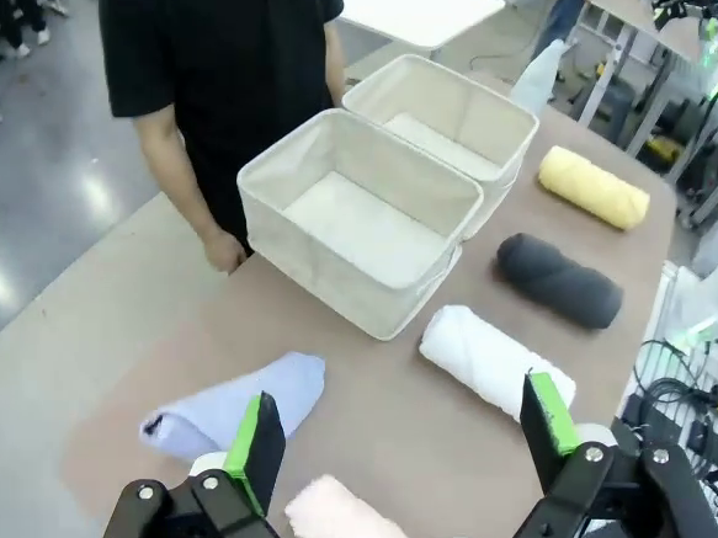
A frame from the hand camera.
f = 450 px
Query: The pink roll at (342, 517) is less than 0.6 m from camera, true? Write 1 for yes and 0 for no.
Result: 1
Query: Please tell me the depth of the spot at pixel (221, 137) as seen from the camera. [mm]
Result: Its depth is about 699 mm.
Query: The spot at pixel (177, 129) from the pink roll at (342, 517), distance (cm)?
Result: Around 63.0 cm.
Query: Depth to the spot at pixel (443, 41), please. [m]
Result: About 1.102 m from the camera.
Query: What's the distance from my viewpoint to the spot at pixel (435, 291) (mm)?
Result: Depth: 663 mm.
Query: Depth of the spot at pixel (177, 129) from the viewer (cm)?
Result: The spot at pixel (177, 129) sits about 68.2 cm away.
